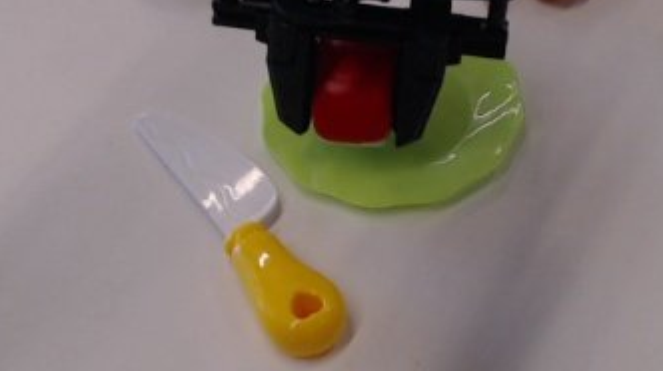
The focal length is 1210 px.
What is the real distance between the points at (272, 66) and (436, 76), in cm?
5.6
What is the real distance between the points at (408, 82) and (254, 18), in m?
0.057
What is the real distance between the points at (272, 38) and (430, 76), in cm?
5.5
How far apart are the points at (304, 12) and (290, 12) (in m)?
0.008
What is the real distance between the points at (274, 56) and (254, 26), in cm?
1.3
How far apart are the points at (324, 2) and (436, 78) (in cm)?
4.6
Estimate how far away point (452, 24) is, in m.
0.406
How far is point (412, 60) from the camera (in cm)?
40.8
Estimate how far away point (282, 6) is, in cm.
40.5
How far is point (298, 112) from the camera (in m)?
0.428
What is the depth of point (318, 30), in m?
0.415
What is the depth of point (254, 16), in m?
0.413
